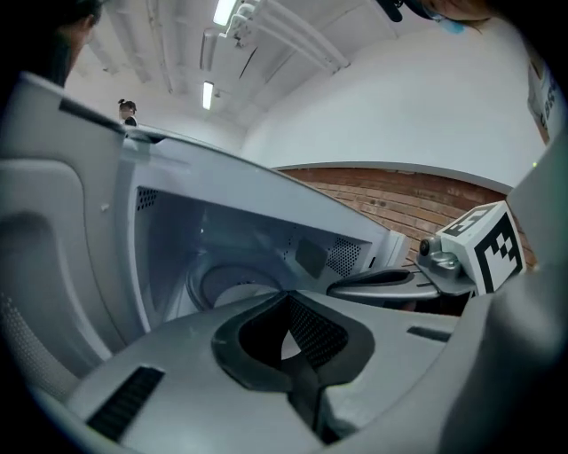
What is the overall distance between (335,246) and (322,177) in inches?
43.38

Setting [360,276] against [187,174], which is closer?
[187,174]

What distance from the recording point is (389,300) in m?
0.09

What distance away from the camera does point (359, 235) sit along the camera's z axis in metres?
0.17

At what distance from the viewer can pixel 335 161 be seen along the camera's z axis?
959 mm

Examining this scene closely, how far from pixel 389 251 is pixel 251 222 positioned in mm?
338

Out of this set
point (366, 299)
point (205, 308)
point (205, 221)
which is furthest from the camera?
point (205, 221)

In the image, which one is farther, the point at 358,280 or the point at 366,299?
the point at 358,280

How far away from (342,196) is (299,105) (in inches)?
62.91

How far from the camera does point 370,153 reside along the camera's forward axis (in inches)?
28.71

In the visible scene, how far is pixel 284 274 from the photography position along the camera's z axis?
354mm

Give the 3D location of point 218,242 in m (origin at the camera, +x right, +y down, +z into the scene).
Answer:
(-0.187, 0.049, 0.356)

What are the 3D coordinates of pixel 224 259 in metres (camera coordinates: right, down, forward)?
(-0.155, 0.088, 0.324)

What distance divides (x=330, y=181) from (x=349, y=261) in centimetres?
105.5

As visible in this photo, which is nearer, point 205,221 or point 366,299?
point 366,299

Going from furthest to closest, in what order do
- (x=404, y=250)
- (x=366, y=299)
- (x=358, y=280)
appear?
(x=404, y=250)
(x=358, y=280)
(x=366, y=299)

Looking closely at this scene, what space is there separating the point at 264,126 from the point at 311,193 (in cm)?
328.2

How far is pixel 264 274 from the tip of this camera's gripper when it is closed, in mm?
234

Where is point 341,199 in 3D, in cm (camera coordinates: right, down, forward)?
(45.2, -20.5, 102.4)

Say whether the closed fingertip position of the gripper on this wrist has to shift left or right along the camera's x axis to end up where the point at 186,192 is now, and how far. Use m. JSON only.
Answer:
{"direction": "left", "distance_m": 0.069}

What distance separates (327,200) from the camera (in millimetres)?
121

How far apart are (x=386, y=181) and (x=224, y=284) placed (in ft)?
3.36

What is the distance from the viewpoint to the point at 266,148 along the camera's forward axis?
218.4 centimetres

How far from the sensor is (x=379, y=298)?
0.09 m

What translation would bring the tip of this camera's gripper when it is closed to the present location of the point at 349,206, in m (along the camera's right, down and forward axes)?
(0.062, -0.074, 0.027)

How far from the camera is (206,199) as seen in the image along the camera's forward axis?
0.255 ft

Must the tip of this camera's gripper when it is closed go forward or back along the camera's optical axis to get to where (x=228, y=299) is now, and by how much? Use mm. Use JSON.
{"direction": "forward", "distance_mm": 93}
